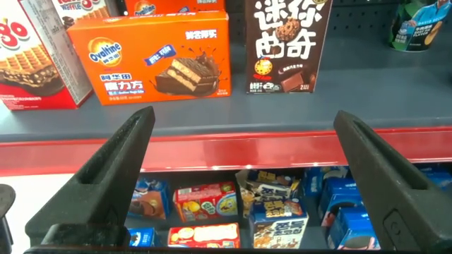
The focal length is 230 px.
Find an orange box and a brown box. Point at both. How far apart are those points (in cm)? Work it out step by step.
Orange box: pixel (154, 56), depth: about 25.6 cm
Brown box: pixel (286, 22), depth: about 24.2 cm
Offset across the image: about 14.7 cm
Depth offset = 25.6 - 24.2 = 1.4 cm
Total distance = sqrt(offset across the image^2 + depth offset^2) = sqrt(14.7^2 + 1.4^2) = 14.8 cm
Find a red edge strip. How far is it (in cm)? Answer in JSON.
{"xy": [259, 150], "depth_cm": 24.4}
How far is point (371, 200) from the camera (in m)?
0.092
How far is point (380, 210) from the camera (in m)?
0.086
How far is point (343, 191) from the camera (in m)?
0.495
